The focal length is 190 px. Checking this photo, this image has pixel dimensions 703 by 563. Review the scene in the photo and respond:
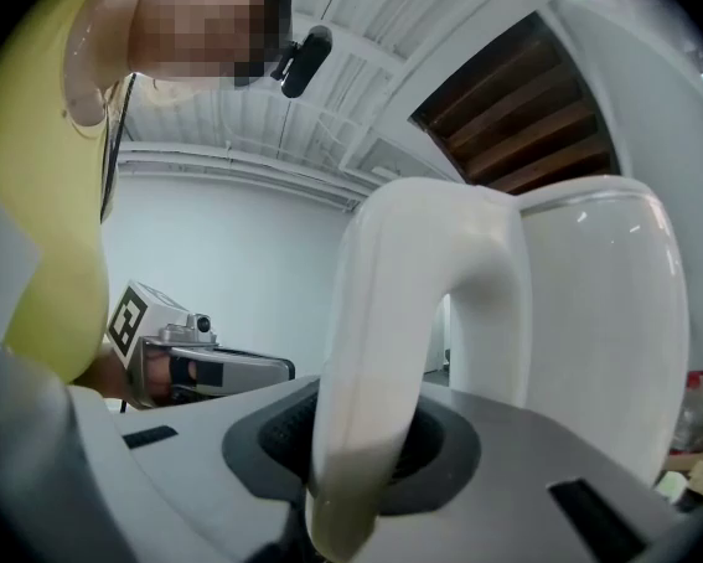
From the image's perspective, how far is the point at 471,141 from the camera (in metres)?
1.212

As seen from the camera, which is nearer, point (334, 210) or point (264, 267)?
point (264, 267)

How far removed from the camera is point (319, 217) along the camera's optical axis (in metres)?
2.326

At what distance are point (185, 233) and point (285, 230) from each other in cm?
111.9

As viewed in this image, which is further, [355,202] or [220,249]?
[355,202]

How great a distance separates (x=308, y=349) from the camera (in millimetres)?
1975

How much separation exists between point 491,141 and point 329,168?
68.70 inches

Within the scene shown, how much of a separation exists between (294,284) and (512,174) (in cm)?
240.1

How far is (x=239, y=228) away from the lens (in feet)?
6.164

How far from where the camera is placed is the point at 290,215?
2.164 m

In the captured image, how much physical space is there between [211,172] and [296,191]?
3.394 feet

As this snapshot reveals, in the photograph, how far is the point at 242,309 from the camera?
175.8cm

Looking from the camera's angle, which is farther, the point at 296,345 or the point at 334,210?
the point at 334,210

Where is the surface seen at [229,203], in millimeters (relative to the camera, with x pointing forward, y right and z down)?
(1865, -1379, -891)

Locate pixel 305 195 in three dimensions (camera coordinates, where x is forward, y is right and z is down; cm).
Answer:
(218.0, -56.1, -105.8)

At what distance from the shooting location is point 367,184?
216.6 centimetres

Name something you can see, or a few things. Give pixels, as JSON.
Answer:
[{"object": "handle", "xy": [389, 349]}]

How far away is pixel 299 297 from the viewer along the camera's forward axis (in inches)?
80.41
